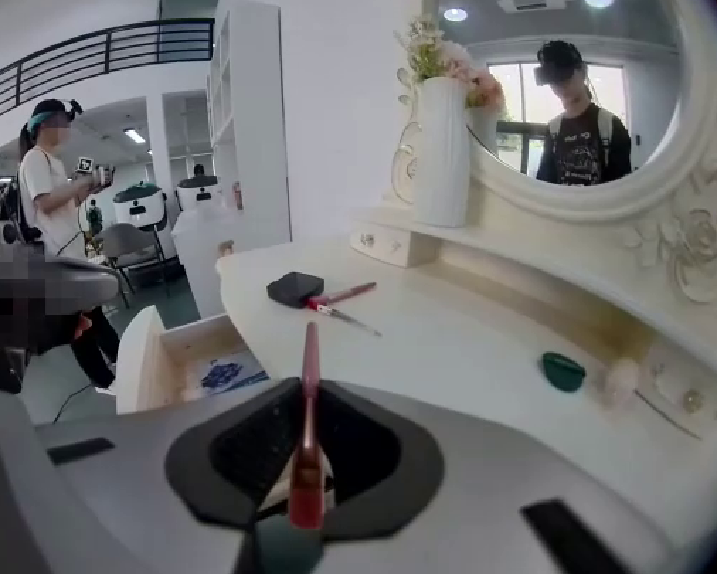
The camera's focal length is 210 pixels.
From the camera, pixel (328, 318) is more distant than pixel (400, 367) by 0.06 m.
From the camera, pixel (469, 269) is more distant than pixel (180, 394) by 0.17 m.
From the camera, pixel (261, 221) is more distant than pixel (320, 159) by 0.26 m.
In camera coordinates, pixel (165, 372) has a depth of 0.24 m.
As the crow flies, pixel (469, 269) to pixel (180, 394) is 0.58 m.
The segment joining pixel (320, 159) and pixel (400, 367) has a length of 0.78 m.
